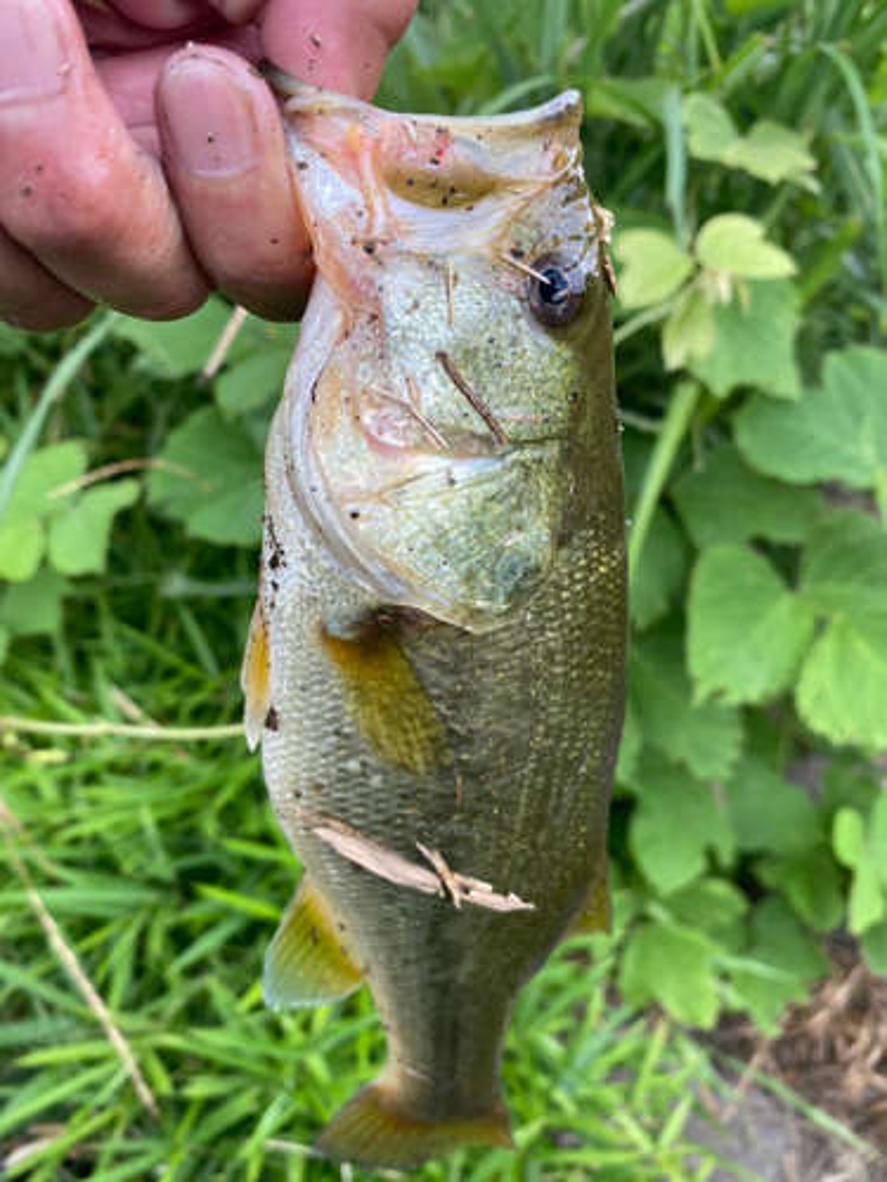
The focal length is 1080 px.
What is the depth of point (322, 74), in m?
0.154
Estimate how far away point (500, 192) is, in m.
0.153
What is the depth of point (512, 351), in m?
0.158
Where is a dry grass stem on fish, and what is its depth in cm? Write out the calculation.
Position in the image: (410, 868)
Opposite edges: (301, 814), (533, 908)
Size in pixels = √((533 - 301)² + (908 - 814)²) = 250 px
Actual size ≈ 4.1 cm
Depth = focal length × actual size / size in pixels = 1080 × 4.1 / 250 = 17.7 cm
